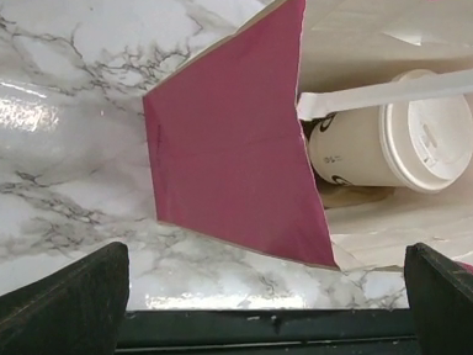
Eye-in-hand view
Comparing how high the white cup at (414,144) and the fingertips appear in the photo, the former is higher.
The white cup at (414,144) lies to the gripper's right.
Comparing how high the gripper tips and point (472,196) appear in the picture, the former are lower.
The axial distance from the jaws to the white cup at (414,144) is 15.3 centimeters.
